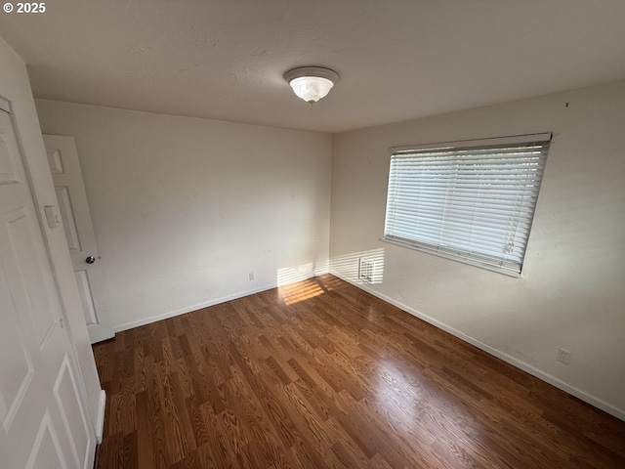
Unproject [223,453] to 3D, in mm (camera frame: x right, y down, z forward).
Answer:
(-527, 1292, 1444)

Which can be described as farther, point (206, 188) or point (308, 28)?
point (206, 188)

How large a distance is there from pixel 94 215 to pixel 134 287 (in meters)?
0.81

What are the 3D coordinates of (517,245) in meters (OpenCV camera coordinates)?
(1.71, 0.09, 2.04)

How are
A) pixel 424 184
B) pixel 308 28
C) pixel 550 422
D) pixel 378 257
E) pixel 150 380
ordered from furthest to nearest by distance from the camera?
pixel 378 257 → pixel 424 184 → pixel 150 380 → pixel 550 422 → pixel 308 28

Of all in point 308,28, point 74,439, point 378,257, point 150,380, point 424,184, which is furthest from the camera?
point 378,257

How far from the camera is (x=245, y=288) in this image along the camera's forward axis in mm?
3332

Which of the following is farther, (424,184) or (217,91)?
(424,184)

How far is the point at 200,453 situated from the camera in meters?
1.44

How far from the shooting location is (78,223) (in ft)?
7.01

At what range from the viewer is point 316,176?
362 cm

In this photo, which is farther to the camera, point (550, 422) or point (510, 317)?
point (510, 317)

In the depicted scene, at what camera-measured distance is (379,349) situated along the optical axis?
2.34m

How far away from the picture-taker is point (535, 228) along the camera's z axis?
191 centimetres

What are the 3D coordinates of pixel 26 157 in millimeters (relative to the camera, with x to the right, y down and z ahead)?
(-1305, -350, 1119)

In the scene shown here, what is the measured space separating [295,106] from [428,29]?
131 cm

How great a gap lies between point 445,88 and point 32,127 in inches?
94.6

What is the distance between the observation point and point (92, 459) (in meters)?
1.37

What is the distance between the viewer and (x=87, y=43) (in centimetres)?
109

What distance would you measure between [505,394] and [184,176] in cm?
346

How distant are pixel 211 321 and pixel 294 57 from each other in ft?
8.62

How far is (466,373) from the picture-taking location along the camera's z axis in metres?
2.05

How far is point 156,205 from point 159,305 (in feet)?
3.68
